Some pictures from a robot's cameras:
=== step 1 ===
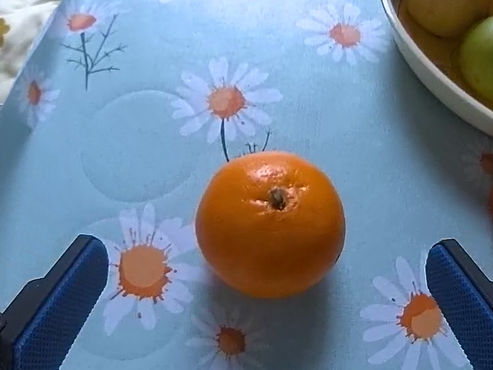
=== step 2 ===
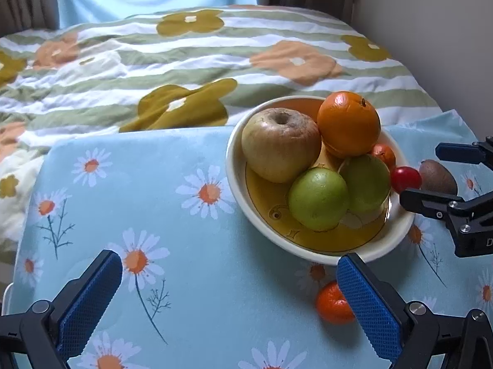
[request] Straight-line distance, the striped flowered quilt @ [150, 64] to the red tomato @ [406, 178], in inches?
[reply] Approx. 29.6 in.
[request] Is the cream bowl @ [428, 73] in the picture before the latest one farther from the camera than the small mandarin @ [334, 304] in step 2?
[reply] Yes.
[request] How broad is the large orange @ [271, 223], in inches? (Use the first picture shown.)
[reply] Approx. 2.3 in.
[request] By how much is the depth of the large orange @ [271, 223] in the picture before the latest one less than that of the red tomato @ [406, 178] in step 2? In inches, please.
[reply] 3.0 in.
